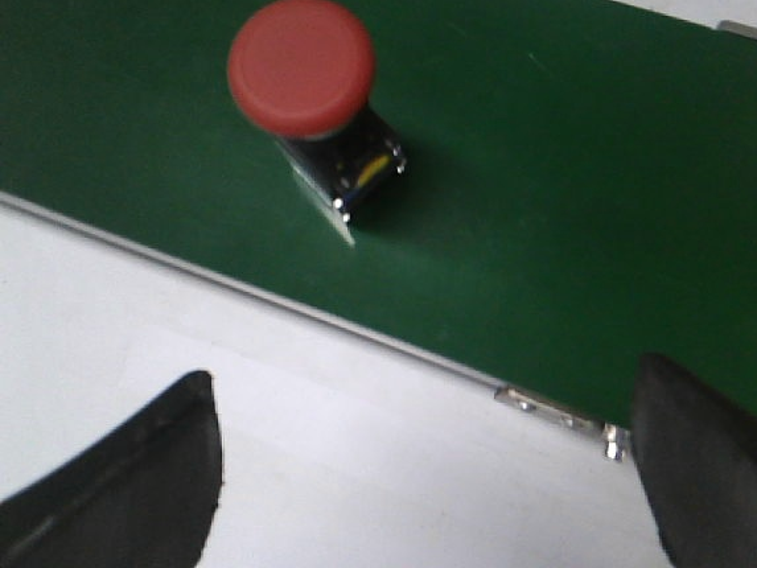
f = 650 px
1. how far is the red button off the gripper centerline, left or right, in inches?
It's 1.3 inches left.
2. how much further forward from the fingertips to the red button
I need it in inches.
About 2.6 inches, forward only.
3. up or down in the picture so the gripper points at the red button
Shift up.
